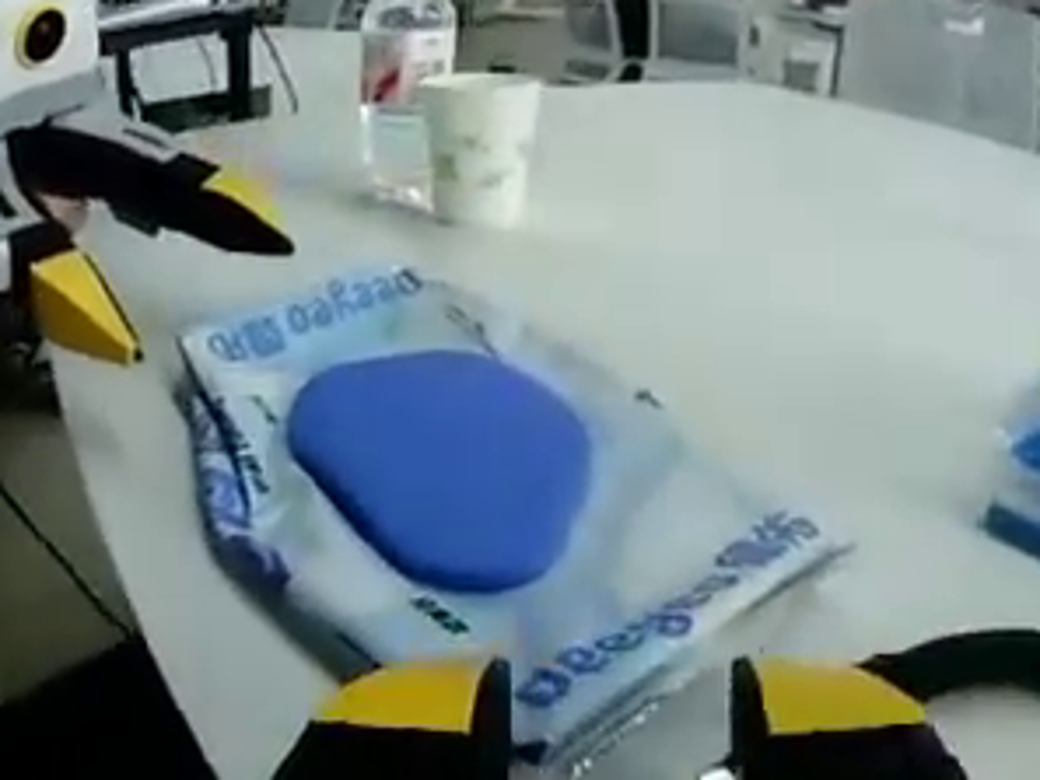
Would a finger opening of 4 in be wide enough for the cup located at (477, 145)? Yes or no?
yes
Starting from the packet located at (470, 477), which way in the image do you go to reach the cup located at (477, 145): up or down?
up
To end up at the packet located at (470, 477), does the cup located at (477, 145) have to move farther from the camera or closer to it?
closer
